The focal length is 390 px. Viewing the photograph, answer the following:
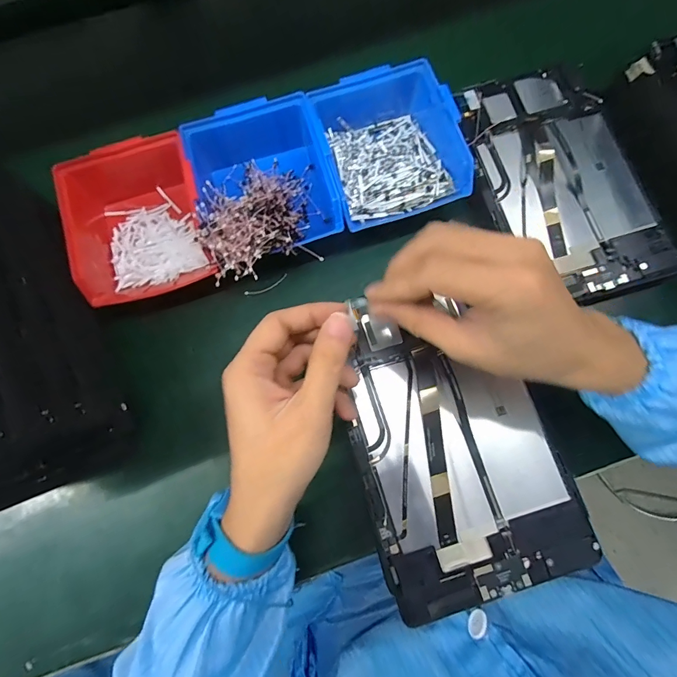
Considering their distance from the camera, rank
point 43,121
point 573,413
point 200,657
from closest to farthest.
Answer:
1. point 200,657
2. point 573,413
3. point 43,121

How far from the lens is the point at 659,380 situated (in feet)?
0.763

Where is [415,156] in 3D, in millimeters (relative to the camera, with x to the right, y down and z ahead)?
(77, -183, 392)

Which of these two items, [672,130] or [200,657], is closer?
[200,657]

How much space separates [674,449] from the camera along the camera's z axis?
0.904ft

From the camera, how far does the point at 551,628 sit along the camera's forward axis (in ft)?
0.921

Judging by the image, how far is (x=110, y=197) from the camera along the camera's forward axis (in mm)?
413

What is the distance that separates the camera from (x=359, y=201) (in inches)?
15.46

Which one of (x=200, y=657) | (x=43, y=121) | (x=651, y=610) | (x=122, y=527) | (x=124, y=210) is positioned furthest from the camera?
(x=43, y=121)

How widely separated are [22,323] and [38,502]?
195 mm

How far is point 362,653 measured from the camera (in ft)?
1.138

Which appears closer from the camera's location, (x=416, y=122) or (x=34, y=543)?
(x=34, y=543)

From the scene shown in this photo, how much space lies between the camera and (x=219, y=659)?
0.727 ft

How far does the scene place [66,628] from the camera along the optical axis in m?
0.329

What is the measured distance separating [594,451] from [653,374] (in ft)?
0.324

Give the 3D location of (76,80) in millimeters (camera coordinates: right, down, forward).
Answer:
(-421, -414, 626)

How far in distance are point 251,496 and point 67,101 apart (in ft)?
2.408

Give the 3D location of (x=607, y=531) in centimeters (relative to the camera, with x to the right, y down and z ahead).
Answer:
(71.4, 51.2, 103.2)

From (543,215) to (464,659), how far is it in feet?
1.241

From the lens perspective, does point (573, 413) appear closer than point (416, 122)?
Yes

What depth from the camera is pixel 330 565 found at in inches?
13.43

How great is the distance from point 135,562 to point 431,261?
35.2cm

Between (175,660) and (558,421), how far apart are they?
30.6cm
